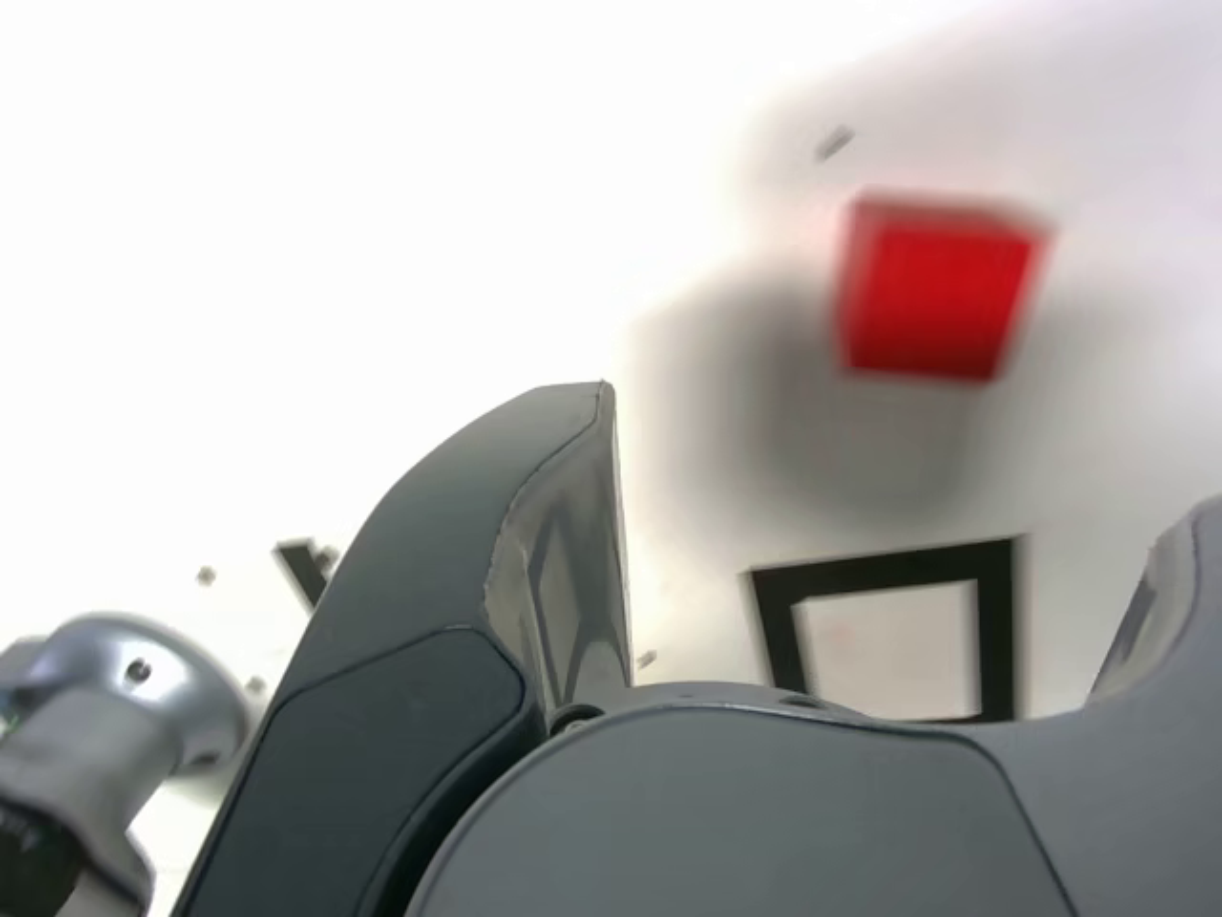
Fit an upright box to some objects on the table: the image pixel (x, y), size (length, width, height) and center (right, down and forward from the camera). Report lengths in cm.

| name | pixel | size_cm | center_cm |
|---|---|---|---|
| red cube | [928, 287] | [4.1, 3.8, 4.3] | [8.3, -4.9, 20.1] |

